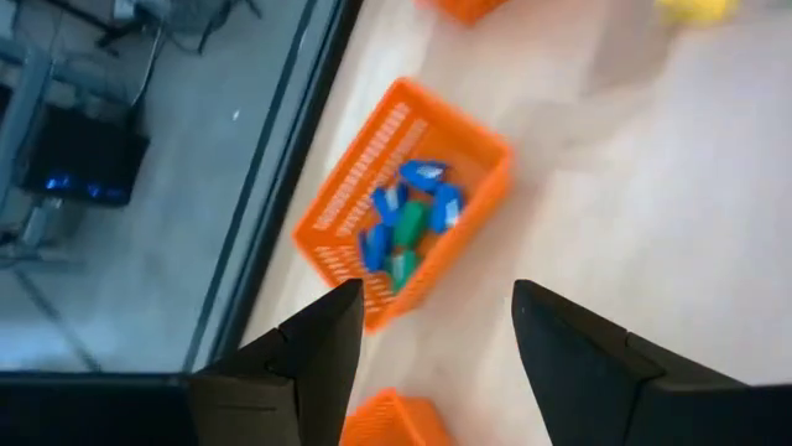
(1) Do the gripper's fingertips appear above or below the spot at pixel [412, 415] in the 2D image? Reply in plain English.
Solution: In the 2D image, the gripper's fingertips are above the spot at pixel [412, 415].
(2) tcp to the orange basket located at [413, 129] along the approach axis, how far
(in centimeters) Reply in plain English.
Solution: Approximately 23.6 centimetres.
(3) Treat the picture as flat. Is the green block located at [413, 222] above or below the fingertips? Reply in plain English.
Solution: In the picture, the green block located at [413, 222] is above the fingertips.
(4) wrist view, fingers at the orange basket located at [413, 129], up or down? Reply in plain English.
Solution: Should be up.
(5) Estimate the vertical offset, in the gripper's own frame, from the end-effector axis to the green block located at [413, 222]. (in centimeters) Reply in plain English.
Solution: The TCP, moving up or down in gripper coordinates to center on the green block located at [413, 222], needs to go 4.5 centimetres down.
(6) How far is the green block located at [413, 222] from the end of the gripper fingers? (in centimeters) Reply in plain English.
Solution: Around 19.7 centimetres to the green block located at [413, 222].
